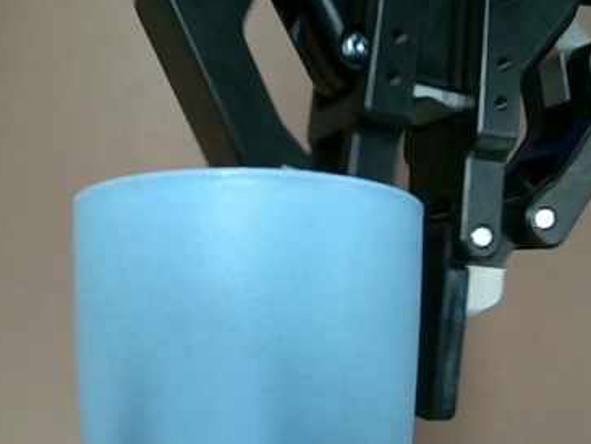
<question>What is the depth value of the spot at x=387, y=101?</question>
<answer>Approximately 0.130 m</answer>
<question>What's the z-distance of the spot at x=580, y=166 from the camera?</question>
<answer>Approximately 0.150 m</answer>
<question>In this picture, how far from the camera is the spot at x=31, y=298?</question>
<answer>Approximately 0.442 m</answer>
